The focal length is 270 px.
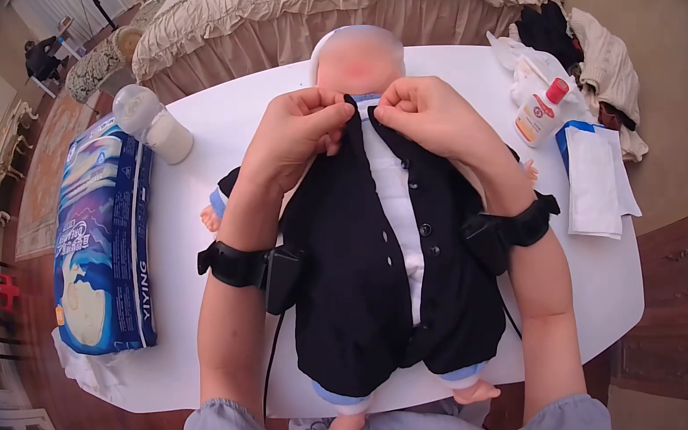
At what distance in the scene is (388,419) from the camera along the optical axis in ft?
0.92

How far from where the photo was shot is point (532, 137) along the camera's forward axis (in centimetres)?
32.7

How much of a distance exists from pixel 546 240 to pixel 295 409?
34.3cm

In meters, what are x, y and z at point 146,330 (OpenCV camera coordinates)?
(-0.277, 0.162, 0.280)

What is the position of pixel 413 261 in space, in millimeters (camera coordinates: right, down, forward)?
(55, 37, 208)

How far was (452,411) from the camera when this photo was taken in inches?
12.67

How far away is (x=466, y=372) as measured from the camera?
225mm

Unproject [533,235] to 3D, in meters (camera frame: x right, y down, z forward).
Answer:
(0.172, 0.020, 0.203)

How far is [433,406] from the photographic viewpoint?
34.0cm

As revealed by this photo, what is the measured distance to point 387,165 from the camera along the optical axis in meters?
0.24

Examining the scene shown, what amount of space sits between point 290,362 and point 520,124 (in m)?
0.46

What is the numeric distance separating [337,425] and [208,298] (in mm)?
199

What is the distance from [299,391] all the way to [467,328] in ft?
0.67

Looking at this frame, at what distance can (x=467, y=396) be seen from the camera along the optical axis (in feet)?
0.79

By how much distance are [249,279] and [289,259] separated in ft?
0.15

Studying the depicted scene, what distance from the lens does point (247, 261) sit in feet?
0.74

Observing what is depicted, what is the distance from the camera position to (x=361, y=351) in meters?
0.23
